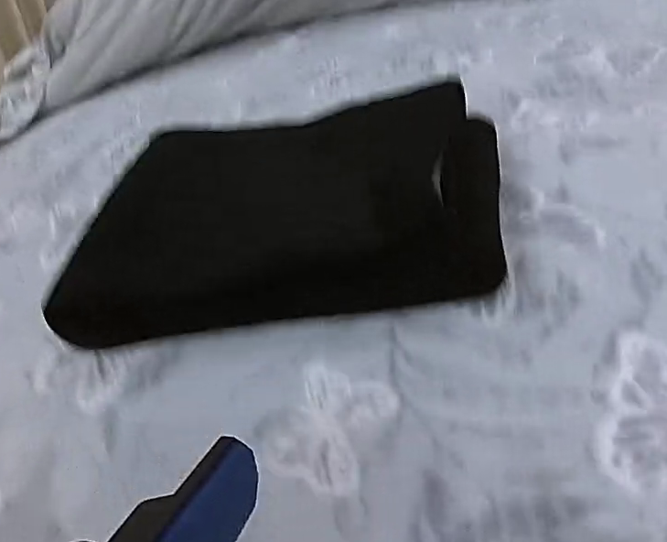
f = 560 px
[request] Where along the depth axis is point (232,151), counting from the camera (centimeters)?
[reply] 42.4 centimeters
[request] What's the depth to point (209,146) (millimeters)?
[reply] 441 millimeters
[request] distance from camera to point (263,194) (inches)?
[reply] 14.3 inches
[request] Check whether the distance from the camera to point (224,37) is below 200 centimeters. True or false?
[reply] true
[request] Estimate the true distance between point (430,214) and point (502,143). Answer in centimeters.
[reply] 16.5 centimeters
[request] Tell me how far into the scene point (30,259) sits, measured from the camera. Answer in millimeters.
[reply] 505 millimeters
